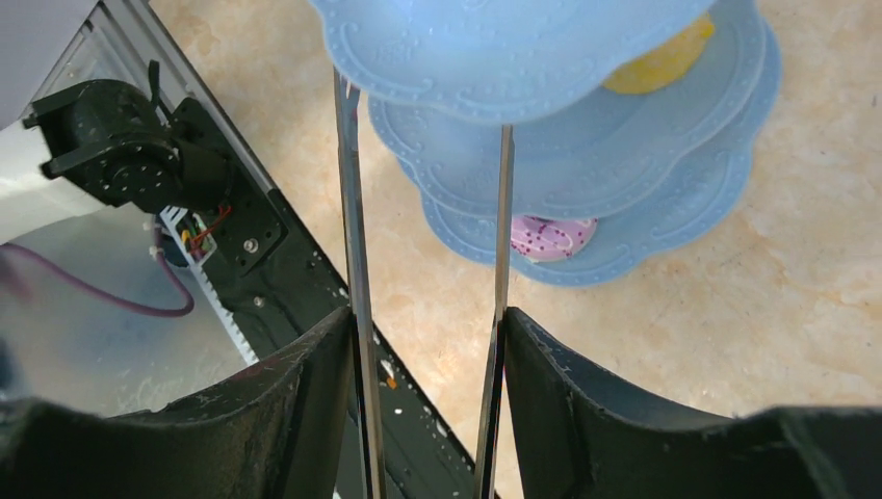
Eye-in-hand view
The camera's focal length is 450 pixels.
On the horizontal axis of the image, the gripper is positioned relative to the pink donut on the left.
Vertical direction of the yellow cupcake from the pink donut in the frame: up
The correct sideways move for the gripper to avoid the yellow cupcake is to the left.
